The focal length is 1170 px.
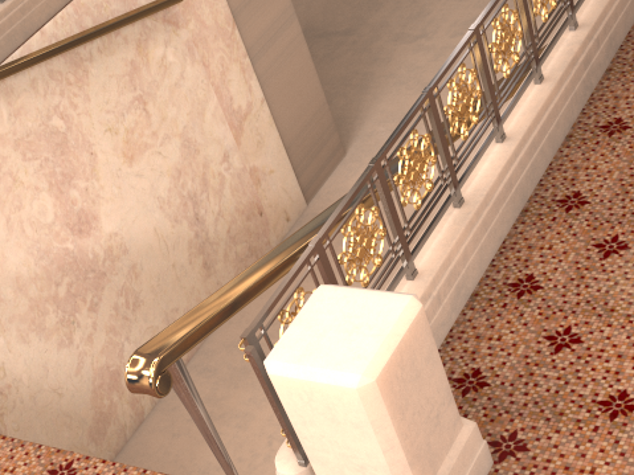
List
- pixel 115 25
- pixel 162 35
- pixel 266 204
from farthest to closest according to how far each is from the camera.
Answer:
1. pixel 266 204
2. pixel 162 35
3. pixel 115 25

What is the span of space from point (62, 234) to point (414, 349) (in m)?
5.55

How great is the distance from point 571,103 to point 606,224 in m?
0.81

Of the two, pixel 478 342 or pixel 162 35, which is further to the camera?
pixel 162 35

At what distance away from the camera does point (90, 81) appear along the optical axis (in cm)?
869

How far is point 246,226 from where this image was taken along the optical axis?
10.3 meters

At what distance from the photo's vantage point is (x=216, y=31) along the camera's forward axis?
984 cm

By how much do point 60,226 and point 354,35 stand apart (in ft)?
19.6

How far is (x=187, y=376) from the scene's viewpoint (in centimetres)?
378

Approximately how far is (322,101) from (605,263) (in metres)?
6.87

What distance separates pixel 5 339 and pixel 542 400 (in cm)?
504

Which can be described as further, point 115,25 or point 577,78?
point 115,25

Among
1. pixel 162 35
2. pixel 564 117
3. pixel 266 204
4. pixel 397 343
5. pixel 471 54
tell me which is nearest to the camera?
pixel 397 343

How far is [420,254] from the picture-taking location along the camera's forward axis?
4533mm

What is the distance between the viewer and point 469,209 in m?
4.67

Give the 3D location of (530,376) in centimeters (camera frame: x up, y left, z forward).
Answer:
(-50, -77, 418)

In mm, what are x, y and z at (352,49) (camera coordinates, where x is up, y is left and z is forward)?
(2067, -406, 13311)

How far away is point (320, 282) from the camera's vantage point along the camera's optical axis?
10.1 meters

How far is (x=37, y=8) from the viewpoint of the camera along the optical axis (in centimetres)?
828

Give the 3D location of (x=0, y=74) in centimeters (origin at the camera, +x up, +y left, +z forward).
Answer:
(103, 202, 776)

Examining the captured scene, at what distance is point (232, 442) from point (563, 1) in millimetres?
4686

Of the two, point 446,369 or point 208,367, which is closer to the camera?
point 446,369

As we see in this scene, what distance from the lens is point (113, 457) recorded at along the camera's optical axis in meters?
9.11
